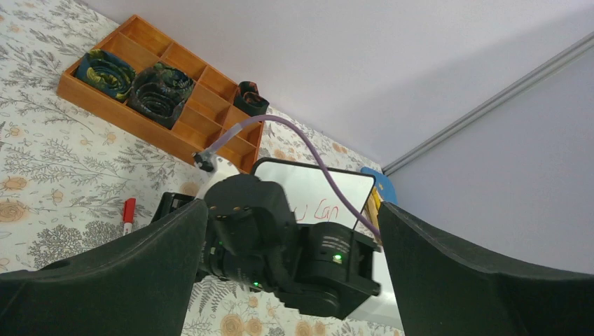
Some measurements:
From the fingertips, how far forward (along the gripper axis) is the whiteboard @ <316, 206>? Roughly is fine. 0.21 meters
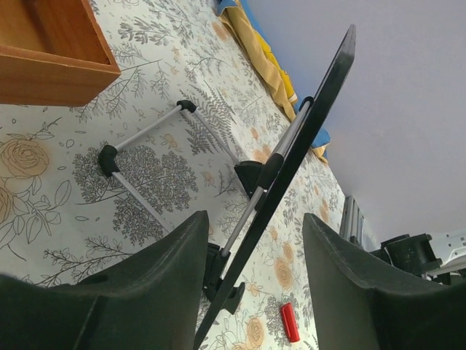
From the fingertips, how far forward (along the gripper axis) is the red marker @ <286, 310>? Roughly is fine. 0.03 meters
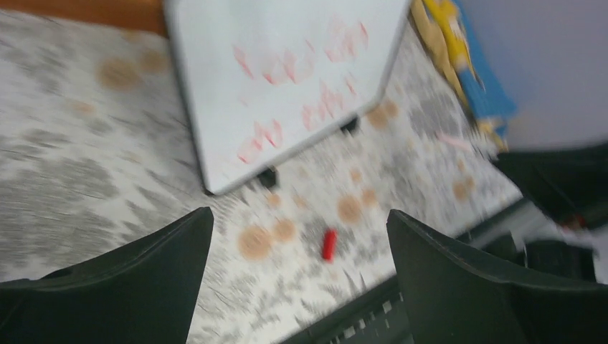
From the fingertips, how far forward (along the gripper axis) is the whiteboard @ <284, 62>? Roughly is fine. 0.17 meters
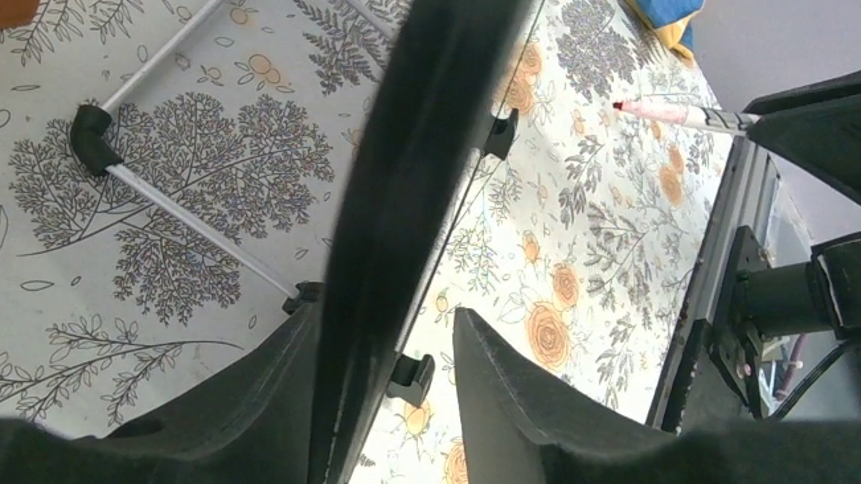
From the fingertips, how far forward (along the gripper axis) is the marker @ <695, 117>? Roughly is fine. 0.13 meters
